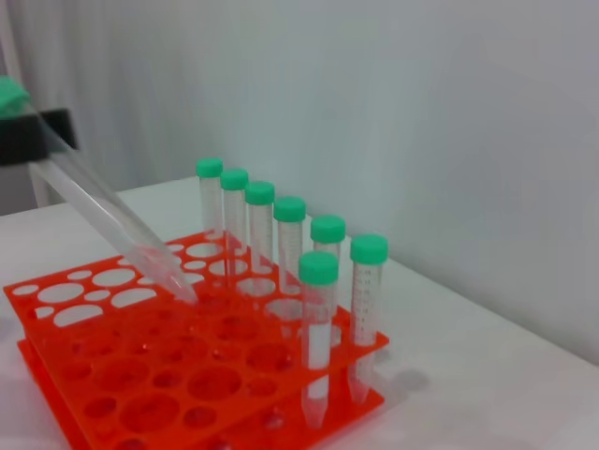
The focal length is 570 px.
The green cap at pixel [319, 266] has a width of 20 mm.
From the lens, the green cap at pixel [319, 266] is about 289 mm away.
